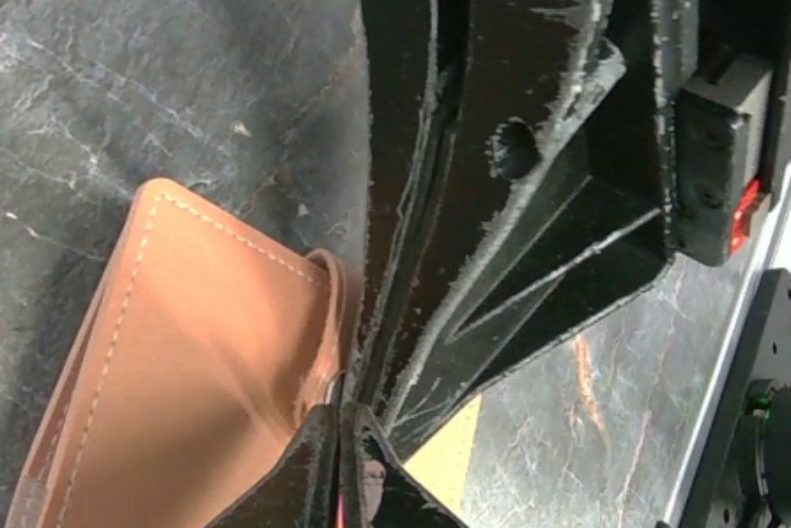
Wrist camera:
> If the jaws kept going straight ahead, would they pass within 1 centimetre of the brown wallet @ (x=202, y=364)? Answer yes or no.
no
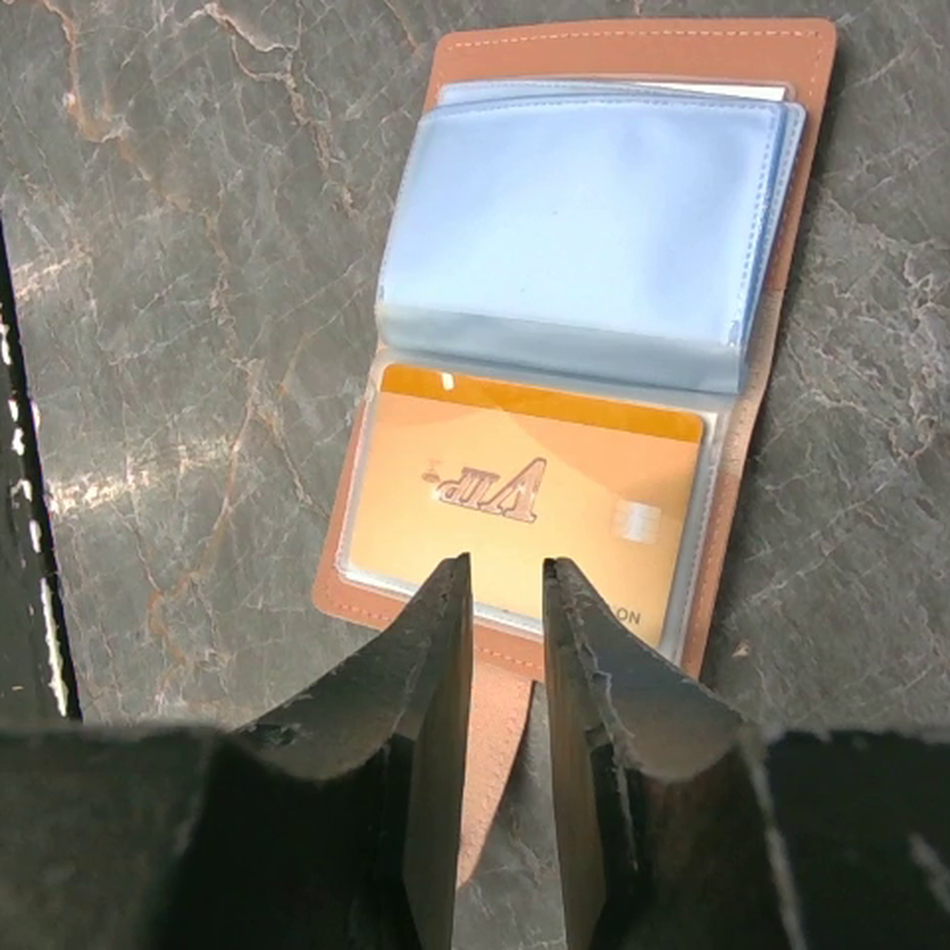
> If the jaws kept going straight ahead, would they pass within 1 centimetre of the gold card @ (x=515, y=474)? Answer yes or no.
no
